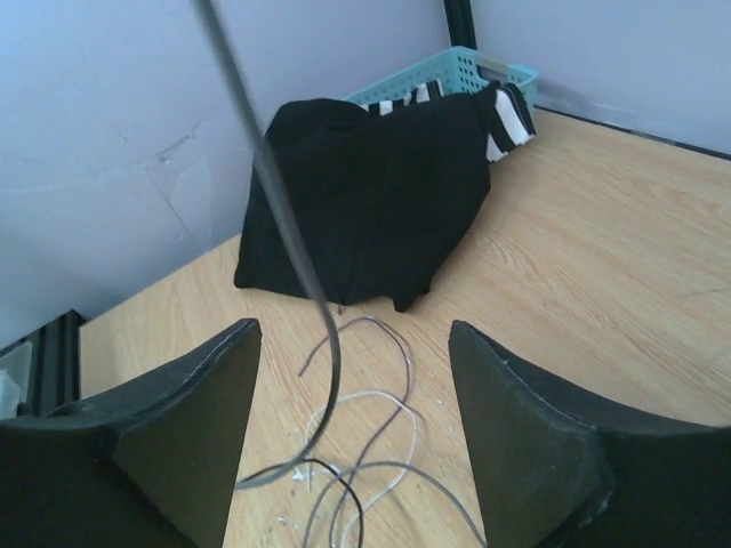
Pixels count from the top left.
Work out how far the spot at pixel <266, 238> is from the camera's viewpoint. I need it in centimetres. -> 51.6
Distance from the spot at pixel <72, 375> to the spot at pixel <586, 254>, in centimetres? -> 59.3
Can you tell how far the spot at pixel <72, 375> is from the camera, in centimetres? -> 53.6
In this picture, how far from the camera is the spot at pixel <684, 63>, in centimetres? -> 47.7
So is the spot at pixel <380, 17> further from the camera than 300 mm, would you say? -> yes
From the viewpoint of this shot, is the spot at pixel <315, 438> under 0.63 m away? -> yes
